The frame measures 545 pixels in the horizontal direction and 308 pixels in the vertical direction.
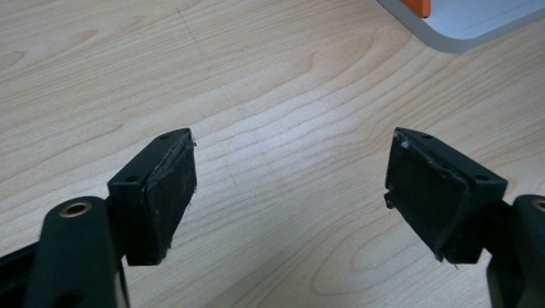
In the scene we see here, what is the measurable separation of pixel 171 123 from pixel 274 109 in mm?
63

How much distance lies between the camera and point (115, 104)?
0.176 metres

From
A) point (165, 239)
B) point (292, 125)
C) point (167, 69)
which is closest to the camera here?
point (165, 239)

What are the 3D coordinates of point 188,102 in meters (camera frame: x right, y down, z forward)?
(-0.054, -0.033, 0.177)

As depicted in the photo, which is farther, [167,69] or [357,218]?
[167,69]

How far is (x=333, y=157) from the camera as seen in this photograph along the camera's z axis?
0.160 m

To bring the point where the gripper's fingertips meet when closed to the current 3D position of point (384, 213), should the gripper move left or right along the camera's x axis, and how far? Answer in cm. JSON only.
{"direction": "right", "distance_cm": 5.3}

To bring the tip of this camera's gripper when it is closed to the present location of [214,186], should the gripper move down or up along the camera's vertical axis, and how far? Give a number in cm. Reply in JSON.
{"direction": "down", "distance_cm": 2.2}

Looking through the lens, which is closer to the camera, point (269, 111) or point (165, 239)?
point (165, 239)

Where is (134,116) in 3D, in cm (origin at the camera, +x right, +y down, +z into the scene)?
(-8.6, -2.4, 17.2)

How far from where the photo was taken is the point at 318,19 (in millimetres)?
215

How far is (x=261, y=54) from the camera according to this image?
0.197m

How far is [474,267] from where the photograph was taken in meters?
0.132

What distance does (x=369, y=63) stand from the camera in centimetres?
19.4

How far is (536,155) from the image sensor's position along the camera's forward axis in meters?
0.161

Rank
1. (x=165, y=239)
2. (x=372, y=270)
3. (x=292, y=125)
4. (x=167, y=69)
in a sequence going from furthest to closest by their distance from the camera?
(x=167, y=69), (x=292, y=125), (x=372, y=270), (x=165, y=239)

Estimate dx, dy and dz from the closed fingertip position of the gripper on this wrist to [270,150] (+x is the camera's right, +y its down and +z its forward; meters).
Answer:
(-0.006, 0.003, 0.054)

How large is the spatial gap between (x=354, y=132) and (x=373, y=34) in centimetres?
9.1

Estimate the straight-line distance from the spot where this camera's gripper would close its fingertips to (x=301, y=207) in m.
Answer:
0.051

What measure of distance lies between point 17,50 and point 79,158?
112mm

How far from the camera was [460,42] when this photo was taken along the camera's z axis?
7.52 inches

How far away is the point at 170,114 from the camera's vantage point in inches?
6.79

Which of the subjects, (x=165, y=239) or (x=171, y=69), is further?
(x=171, y=69)

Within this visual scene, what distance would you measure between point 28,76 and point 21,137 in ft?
0.167

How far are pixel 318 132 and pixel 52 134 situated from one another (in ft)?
0.522

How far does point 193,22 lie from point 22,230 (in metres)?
0.171

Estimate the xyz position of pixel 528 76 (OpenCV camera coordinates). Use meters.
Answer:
(0.175, -0.053, 0.189)
